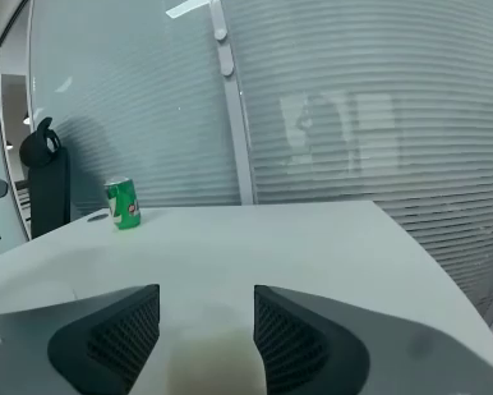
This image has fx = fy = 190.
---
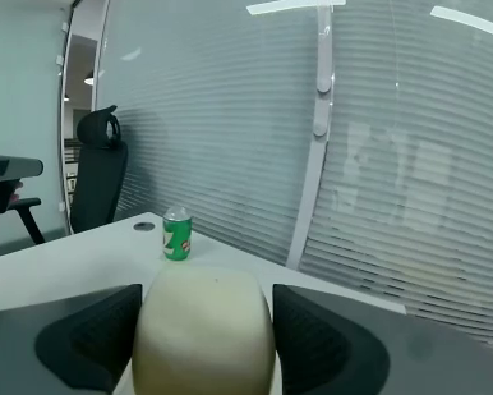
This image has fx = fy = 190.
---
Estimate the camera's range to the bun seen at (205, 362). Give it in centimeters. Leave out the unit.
5.6
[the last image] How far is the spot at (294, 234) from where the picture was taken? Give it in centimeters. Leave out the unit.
48.8
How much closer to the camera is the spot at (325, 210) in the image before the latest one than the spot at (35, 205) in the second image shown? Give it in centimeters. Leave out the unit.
22.2
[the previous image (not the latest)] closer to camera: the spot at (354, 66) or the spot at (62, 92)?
spot at (354, 66)
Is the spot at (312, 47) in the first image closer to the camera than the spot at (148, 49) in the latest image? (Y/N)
Y.
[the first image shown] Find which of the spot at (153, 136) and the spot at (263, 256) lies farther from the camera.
spot at (153, 136)
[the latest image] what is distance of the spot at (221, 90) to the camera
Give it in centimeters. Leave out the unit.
50.9
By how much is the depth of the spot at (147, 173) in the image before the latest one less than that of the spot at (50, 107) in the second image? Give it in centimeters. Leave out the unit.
50.2
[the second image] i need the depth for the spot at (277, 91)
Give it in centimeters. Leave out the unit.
45.0
